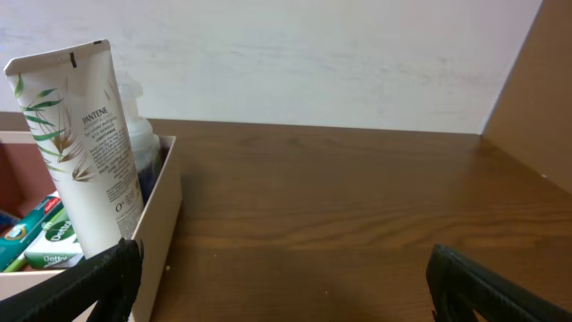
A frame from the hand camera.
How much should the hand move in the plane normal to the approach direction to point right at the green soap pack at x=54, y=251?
The gripper should go 20.8 cm to the left and 11.3 cm down.
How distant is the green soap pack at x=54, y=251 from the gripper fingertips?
The green soap pack at x=54, y=251 is 27.0 cm away.
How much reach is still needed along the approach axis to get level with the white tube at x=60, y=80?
Something like 8.9 cm.
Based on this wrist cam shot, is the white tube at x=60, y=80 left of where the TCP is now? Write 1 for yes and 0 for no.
1
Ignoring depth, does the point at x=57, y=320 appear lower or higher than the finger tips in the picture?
The point at x=57, y=320 is lower in the picture.
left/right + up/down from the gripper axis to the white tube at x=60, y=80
The sideways and vertical offset from the gripper's axis to the white tube at x=60, y=80 is 12.3 cm to the left and 4.5 cm up.
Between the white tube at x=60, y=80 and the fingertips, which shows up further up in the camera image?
The white tube at x=60, y=80 is further up in the camera image.
